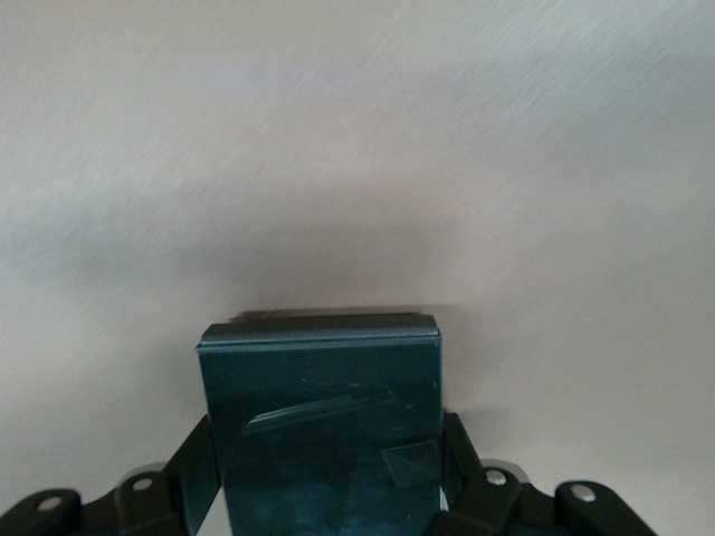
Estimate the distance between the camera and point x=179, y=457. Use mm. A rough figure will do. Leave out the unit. 123
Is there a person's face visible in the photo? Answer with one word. No
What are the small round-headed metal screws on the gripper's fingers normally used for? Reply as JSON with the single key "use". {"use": "fastening parts together"}
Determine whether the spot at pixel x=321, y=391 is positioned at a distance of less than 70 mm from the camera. no
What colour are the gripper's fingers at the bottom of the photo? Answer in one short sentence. The gripper's fingers are black.
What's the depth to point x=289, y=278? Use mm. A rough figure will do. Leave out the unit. 138
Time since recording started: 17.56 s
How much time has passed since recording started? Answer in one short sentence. 17.56 s have passed since recording started.
